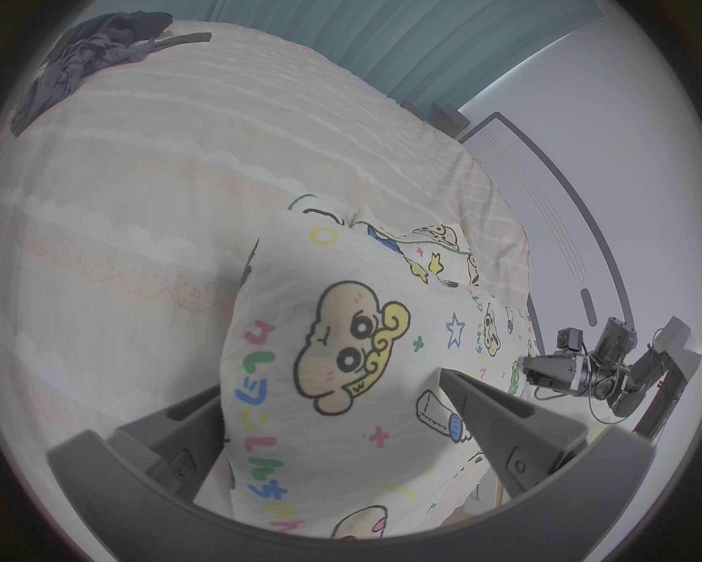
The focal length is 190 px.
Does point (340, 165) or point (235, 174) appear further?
point (340, 165)

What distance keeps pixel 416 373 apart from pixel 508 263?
57.2 cm

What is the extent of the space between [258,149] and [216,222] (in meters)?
0.085

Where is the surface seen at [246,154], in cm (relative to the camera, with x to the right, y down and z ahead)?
(-8.3, -10.0, 12.1)

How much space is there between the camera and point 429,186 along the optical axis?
1.100 feet

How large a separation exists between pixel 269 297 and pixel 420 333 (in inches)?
2.61

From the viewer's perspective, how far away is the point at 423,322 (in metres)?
0.086

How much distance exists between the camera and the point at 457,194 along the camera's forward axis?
437 mm

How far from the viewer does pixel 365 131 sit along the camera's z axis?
0.277 metres

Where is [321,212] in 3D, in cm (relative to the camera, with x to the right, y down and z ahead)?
(-1.4, -3.4, 8.9)

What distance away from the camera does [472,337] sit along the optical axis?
12.6 cm

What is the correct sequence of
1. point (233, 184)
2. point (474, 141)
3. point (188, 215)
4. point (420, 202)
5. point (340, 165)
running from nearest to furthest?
point (188, 215)
point (233, 184)
point (340, 165)
point (420, 202)
point (474, 141)

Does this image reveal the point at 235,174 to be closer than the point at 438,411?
No

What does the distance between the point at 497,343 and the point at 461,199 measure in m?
0.433

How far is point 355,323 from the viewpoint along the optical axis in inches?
2.54

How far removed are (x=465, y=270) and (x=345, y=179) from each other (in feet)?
0.495

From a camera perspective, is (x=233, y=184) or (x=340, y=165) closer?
(x=233, y=184)

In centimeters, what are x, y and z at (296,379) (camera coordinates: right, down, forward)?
(-1.7, 3.0, 5.2)

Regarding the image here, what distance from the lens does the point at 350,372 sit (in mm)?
60

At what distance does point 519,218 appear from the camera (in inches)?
27.98

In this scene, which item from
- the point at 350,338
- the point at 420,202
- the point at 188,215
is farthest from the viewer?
the point at 420,202

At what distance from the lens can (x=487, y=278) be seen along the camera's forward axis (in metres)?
0.341

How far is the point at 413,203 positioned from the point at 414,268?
0.617ft
